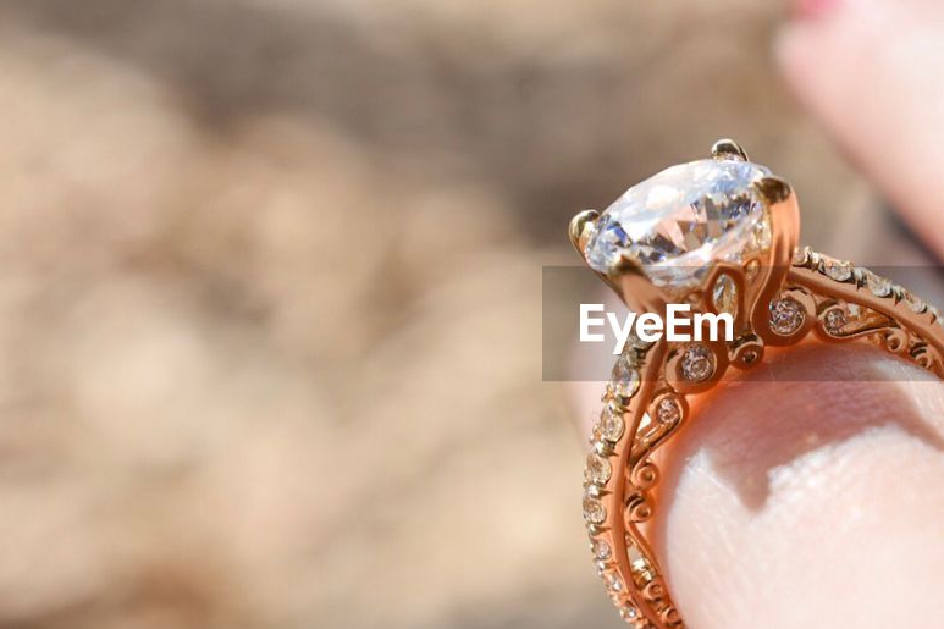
Prompt: Using depth, how far is the round diamond at (683, 221) from the ring shank at (699, 370)?
Response: 0.01 meters.

